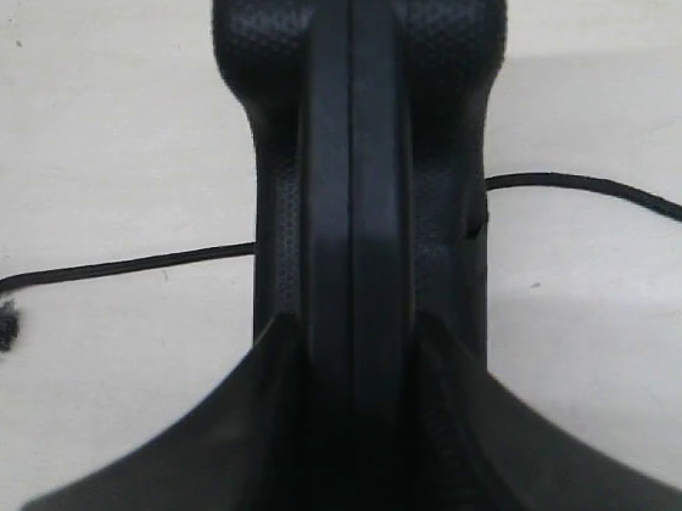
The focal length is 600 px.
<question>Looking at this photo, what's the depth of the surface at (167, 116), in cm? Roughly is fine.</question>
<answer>36 centimeters.</answer>
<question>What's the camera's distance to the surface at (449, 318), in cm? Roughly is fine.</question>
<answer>14 centimeters.</answer>
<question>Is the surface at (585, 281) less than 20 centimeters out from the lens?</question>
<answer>Nope.</answer>
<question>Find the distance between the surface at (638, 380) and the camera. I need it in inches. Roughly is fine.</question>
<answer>11 inches.</answer>
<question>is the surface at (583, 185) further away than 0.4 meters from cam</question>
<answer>Nope.</answer>
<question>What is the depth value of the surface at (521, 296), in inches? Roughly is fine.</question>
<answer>12 inches.</answer>
